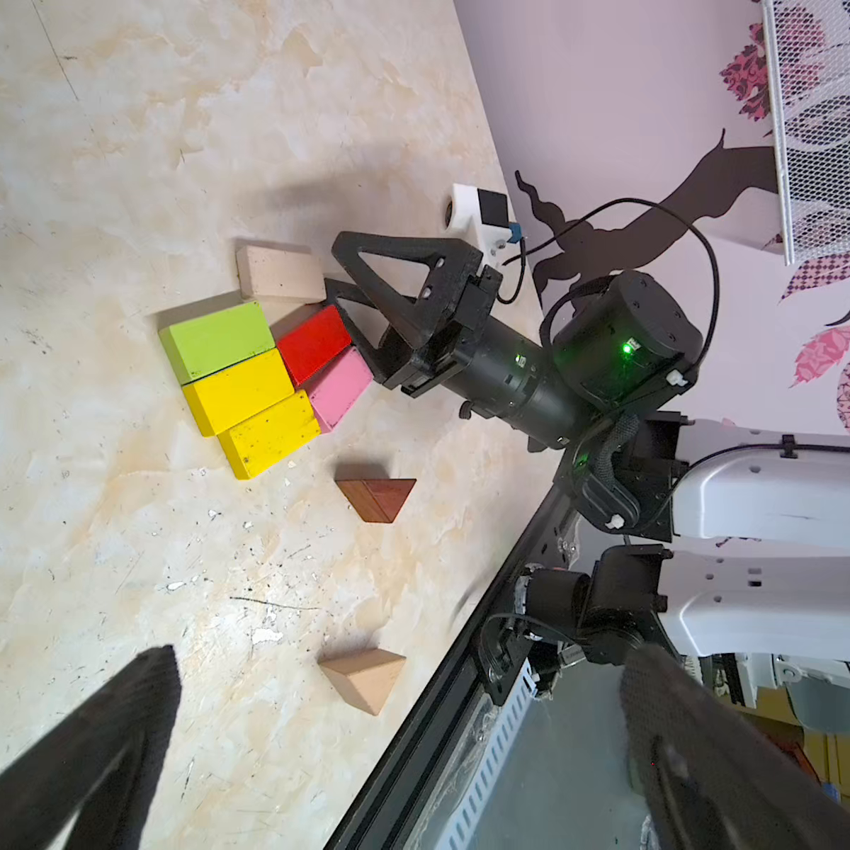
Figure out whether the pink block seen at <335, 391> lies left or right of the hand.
left

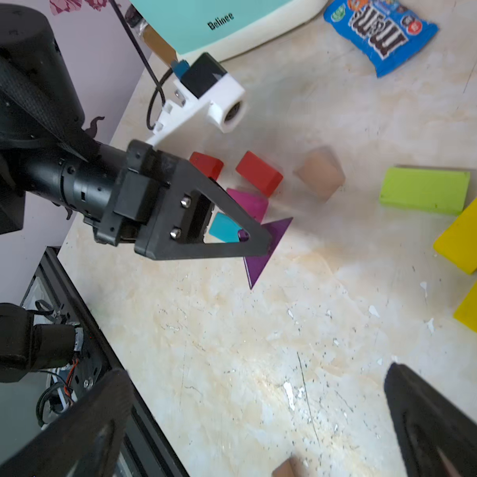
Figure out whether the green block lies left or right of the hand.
right

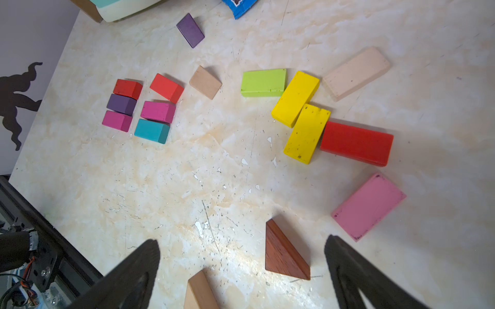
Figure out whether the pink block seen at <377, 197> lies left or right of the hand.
right

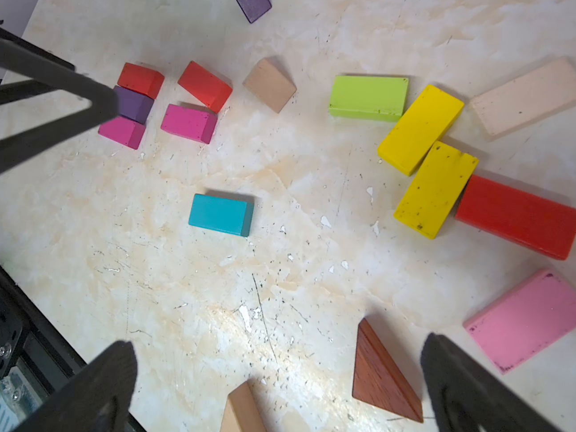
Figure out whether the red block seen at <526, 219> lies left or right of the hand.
right

